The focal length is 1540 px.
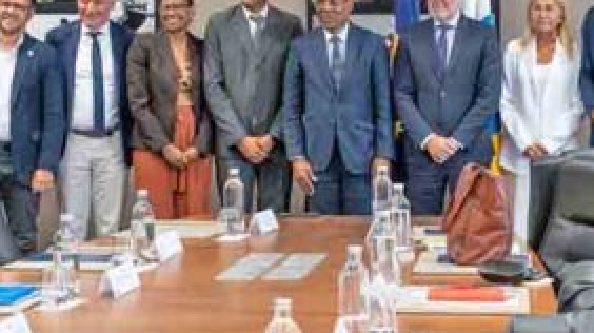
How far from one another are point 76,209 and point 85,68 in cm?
67

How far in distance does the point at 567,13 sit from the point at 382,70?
4.86ft

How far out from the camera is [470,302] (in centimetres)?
375

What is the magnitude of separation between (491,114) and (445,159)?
0.99 feet

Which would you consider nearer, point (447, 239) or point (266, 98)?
point (447, 239)

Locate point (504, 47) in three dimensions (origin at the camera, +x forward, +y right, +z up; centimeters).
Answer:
(832, 113, 65)

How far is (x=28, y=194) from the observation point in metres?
7.32

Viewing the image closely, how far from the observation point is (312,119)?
7.00 metres

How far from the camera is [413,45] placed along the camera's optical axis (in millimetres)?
7053

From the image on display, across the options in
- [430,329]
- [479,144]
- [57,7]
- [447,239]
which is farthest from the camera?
[57,7]

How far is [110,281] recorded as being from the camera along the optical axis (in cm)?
401

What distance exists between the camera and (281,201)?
729 centimetres

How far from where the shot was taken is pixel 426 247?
4.72 m

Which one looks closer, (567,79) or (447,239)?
(447,239)

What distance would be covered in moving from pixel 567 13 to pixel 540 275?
4.04 m

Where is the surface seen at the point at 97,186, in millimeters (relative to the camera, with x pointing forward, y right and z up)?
(7425, -947, -94)

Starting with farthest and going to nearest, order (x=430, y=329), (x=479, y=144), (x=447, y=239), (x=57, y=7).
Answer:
(x=57, y=7), (x=479, y=144), (x=447, y=239), (x=430, y=329)

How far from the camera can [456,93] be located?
697 cm

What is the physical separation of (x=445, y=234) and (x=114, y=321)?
1.49 meters

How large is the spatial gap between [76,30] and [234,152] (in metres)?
1.01

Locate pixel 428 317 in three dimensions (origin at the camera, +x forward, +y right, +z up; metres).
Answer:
(3.63, 0.31, -0.36)

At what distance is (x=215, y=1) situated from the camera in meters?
8.69

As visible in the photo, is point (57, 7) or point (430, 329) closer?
point (430, 329)
